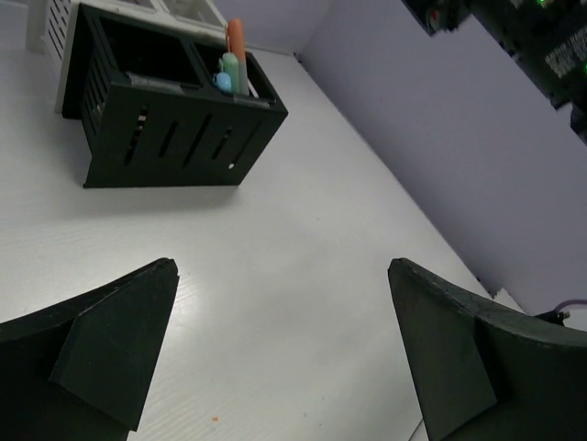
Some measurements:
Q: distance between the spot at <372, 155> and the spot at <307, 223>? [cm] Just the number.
33.4

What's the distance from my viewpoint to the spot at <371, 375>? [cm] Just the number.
41.1

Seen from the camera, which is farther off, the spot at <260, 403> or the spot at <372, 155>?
spot at <372, 155>

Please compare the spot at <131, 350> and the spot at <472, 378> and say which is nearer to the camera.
spot at <472, 378>

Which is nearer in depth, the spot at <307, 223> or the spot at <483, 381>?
spot at <483, 381>

